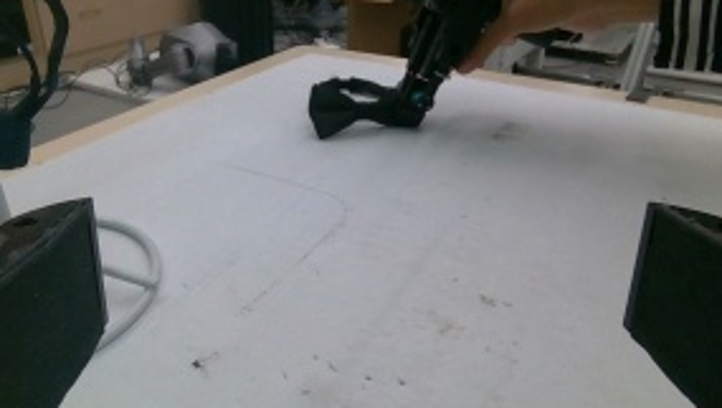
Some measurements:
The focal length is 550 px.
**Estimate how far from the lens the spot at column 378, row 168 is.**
From the viewpoint of this photo, the spot at column 378, row 168 is 0.421 m away.

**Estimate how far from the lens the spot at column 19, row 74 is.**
From the viewpoint of this photo, the spot at column 19, row 74 is 2.418 m away.

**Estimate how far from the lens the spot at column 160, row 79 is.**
From the viewpoint of this photo, the spot at column 160, row 79 is 2.435 m away.

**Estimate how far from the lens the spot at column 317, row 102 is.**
From the viewpoint of this photo, the spot at column 317, row 102 is 0.478 m away.

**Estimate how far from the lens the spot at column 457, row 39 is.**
From the viewpoint of this photo, the spot at column 457, row 39 is 0.436 m away.

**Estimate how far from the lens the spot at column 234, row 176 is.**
From the viewpoint of this photo, the spot at column 234, row 176 is 0.399 m away.

